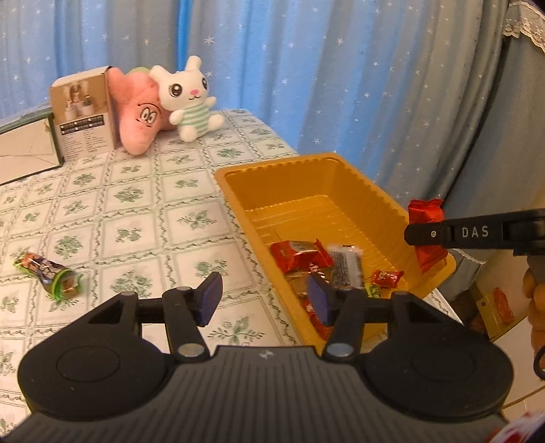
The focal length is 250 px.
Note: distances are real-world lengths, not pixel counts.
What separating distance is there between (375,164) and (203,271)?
3.209ft

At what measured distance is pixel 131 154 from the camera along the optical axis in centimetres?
45.6

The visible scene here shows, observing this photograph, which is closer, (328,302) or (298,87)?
(328,302)

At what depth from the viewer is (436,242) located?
0.164 m

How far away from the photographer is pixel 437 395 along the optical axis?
1.42 inches

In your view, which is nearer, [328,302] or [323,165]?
[328,302]

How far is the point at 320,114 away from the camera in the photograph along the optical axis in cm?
82.1

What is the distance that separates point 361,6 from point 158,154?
732 millimetres

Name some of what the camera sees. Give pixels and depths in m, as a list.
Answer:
- small red candy [386, 278]: 0.278 m
- counter [143, 204]: 0.361 m
- white bunny [187, 99]: 0.471 m
- upright carton [83, 112]: 0.399 m
- pink plush [136, 109]: 0.460 m
- green-wrapped candy [55, 278]: 0.219 m

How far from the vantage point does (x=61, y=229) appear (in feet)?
0.977

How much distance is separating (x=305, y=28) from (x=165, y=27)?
415mm

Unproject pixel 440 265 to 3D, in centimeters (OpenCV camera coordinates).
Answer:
(20.8, 6.0, 24.8)

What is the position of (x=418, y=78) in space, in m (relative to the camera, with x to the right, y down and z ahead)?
(0.594, -0.532, 0.756)

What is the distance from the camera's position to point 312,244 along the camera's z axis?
302mm

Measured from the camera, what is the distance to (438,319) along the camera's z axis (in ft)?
0.214

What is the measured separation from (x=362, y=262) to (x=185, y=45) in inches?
26.86

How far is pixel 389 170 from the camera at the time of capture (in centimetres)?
103.0

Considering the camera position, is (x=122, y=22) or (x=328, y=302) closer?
(x=328, y=302)
